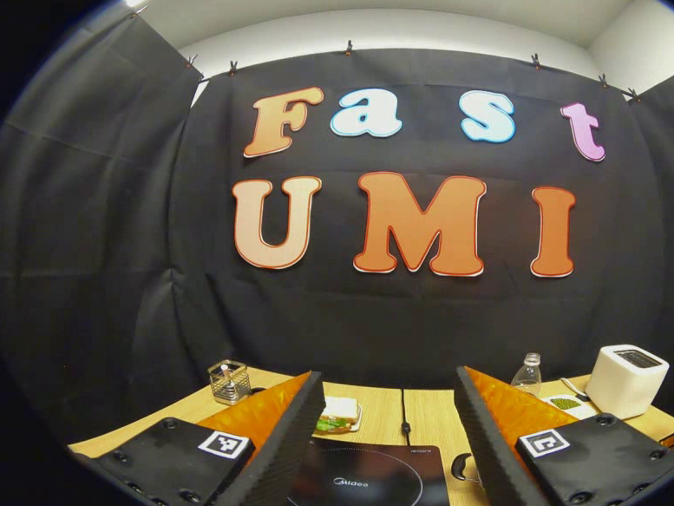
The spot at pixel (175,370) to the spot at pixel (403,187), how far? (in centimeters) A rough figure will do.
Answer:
That's roughly 102 cm.
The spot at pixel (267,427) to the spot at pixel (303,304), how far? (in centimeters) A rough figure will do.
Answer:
That's roughly 72 cm.
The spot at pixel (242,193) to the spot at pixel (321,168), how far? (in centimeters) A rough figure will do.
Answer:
That's roughly 28 cm.
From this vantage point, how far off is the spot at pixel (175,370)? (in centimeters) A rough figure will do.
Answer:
The depth is 78 cm.
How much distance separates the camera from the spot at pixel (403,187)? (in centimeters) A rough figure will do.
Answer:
About 71 cm.
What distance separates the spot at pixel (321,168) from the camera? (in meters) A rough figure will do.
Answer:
Roughly 0.78 m from the viewpoint.
